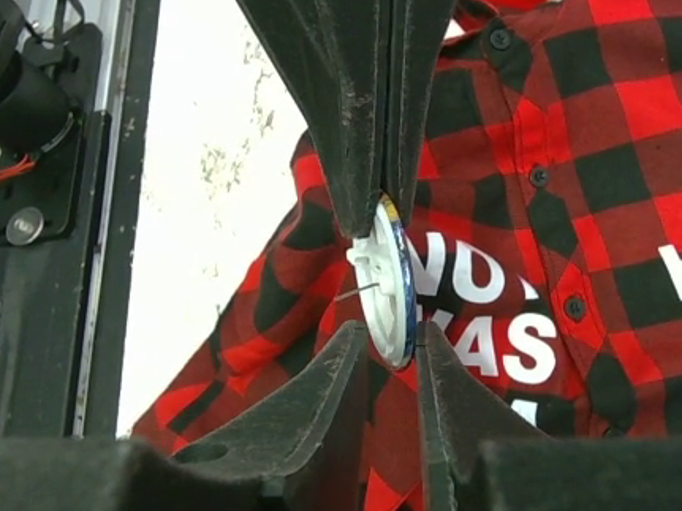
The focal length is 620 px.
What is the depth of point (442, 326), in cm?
32.5
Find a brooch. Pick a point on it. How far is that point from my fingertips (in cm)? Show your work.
Where the fingertips would meet: pixel (390, 337), depth ≈ 14.9 cm
Brooch: pixel (390, 280), depth ≈ 13.3 cm
Ahead = object depth - fingertip depth = 13.3 - 14.9 = -1.6 cm
Right of the fingertips ≈ 0.1 cm
Down from the fingertips ≈ -1.4 cm
Distance = √(ahead² + right² + down²) = √((-1.6)² + 0.1² + (-1.4)²) = 2.1 cm
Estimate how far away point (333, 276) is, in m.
0.294
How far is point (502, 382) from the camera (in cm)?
33.6
